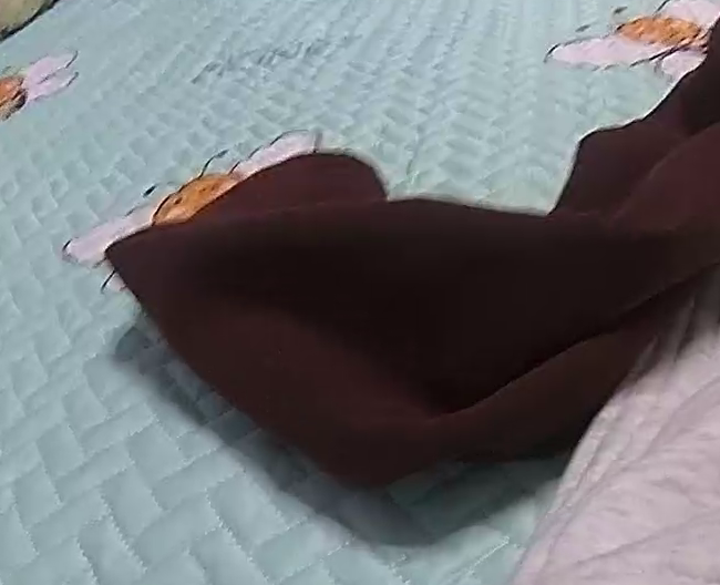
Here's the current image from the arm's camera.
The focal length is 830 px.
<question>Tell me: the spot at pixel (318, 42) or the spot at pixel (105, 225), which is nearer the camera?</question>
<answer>spot at pixel (105, 225)</answer>
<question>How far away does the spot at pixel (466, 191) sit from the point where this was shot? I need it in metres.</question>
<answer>0.383</answer>
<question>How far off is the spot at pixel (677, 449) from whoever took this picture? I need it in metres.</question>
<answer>0.175</answer>
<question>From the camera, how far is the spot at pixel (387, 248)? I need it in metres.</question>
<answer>0.254</answer>
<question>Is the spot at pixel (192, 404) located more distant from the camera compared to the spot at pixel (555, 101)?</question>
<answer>no</answer>
